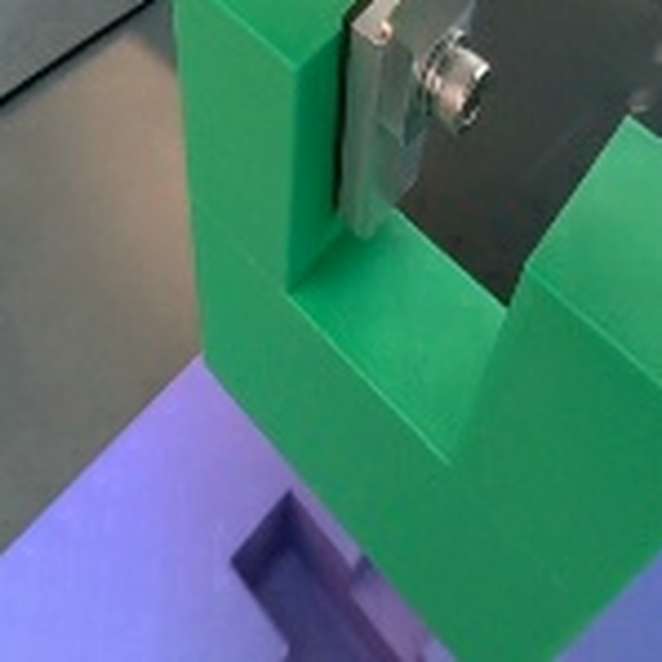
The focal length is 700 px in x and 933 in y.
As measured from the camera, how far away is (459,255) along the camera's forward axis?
1.373 ft

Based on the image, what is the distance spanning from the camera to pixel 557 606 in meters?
0.137

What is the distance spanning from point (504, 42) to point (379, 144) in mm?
248

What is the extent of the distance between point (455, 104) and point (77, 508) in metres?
0.218

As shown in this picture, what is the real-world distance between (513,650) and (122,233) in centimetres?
31.0

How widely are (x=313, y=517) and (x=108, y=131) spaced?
0.847ft

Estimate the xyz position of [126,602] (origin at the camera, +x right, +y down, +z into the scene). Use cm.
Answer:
(-7.8, 7.7, 26.2)

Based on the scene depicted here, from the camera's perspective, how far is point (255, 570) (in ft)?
0.990

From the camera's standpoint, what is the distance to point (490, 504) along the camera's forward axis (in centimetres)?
13.3

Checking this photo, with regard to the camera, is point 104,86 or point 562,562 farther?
point 104,86

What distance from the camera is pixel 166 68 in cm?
46.6

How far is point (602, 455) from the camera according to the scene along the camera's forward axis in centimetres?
10.6

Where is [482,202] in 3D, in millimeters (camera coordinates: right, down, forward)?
(84, -55, 395)

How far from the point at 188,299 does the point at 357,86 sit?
281 millimetres

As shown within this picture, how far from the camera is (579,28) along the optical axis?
319 millimetres

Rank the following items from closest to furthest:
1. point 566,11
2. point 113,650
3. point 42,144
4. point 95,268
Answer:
point 113,650 < point 566,11 < point 95,268 < point 42,144

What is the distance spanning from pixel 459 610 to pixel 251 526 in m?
0.130

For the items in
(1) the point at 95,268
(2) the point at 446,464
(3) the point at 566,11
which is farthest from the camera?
(1) the point at 95,268

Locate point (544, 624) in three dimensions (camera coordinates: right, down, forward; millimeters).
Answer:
(42, 43, 143)

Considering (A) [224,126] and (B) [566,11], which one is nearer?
(A) [224,126]

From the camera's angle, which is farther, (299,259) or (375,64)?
(299,259)

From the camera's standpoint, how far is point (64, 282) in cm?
38.5

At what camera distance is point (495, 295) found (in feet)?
1.344
